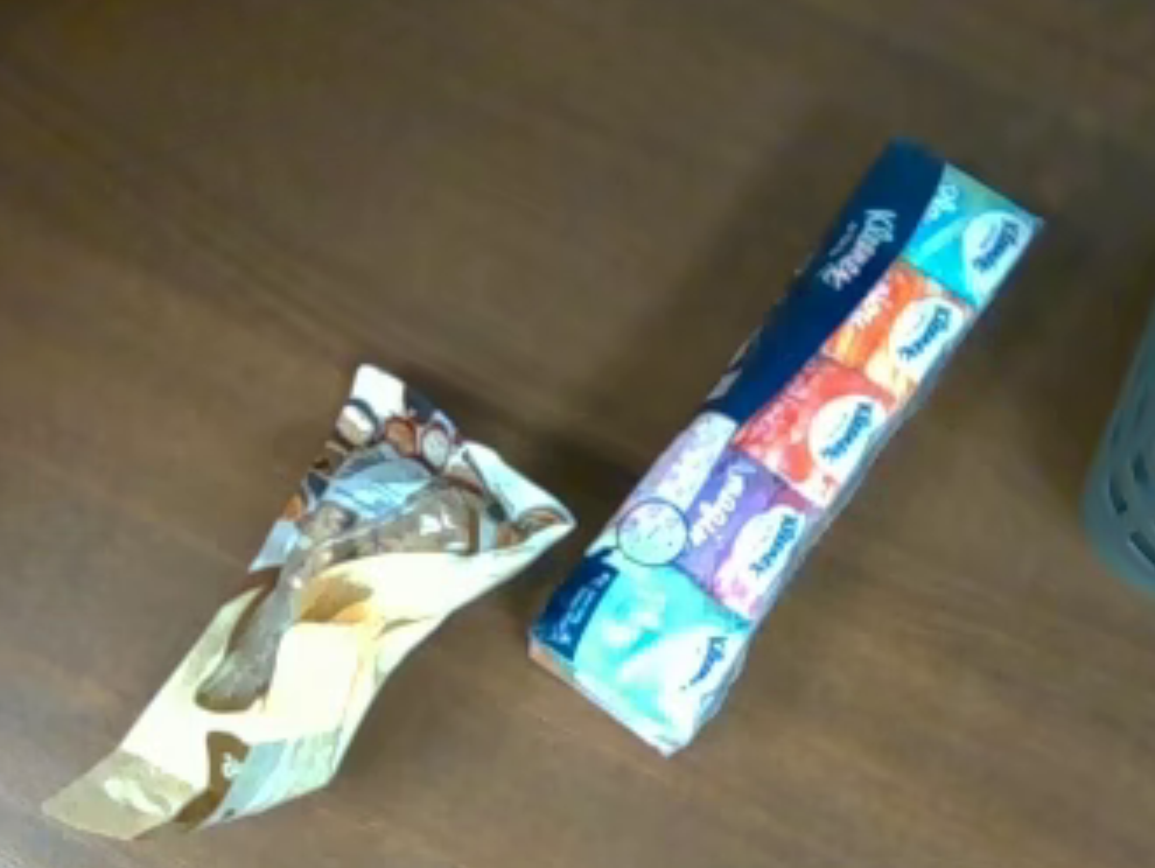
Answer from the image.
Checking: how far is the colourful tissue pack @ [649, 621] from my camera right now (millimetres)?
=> 420 millimetres
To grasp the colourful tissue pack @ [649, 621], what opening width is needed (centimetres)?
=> 6.7 centimetres
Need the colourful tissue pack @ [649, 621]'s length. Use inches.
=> 10.4 inches
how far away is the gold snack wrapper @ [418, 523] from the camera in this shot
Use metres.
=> 0.432 metres
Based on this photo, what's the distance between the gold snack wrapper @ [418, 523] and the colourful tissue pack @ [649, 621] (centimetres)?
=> 9.5 centimetres
